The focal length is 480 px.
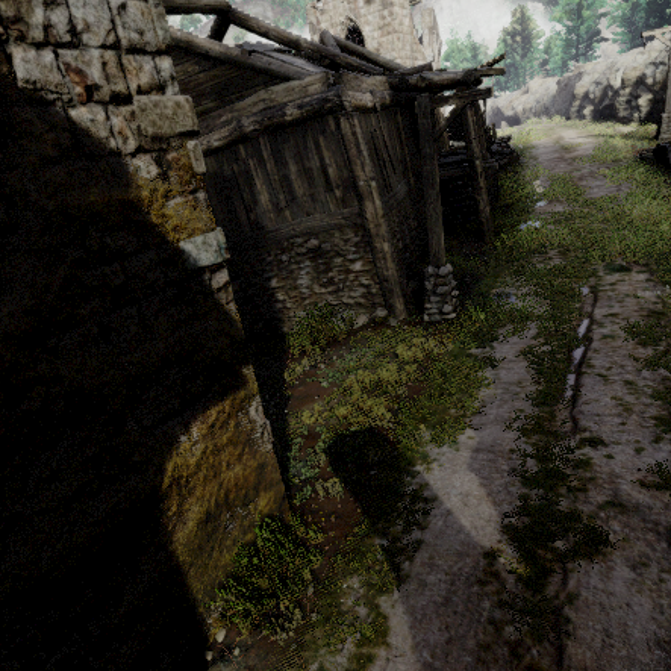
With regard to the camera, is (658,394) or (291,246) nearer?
(658,394)

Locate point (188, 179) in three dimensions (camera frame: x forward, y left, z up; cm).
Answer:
(521, 151, 159)

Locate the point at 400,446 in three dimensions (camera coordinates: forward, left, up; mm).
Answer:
(7851, -1078, -1845)

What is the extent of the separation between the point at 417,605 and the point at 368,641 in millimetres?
655

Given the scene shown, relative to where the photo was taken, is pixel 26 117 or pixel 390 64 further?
pixel 390 64

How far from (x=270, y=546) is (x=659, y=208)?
1527 centimetres

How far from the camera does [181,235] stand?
5125mm

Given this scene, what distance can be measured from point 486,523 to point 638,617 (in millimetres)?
1840

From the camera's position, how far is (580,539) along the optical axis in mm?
5380

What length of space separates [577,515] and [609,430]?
6.15 ft

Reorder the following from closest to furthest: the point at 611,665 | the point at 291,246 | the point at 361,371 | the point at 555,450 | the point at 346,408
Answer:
the point at 611,665, the point at 555,450, the point at 346,408, the point at 361,371, the point at 291,246

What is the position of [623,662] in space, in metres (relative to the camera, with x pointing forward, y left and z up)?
(4.21, -2.68, -3.05)

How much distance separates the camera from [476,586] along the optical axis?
5.20 metres

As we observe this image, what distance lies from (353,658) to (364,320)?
28.5 feet

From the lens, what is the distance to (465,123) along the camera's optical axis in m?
15.0

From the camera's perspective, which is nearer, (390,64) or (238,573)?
(238,573)

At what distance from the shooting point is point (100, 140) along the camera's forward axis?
4382 millimetres

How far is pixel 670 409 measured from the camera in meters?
7.07

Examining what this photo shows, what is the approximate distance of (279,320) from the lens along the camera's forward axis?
13565 millimetres

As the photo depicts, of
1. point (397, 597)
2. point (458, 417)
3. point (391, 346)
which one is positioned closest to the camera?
point (397, 597)

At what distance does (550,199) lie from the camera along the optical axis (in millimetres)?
18283

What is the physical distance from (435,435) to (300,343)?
220 inches

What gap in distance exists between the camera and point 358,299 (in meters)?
12.6
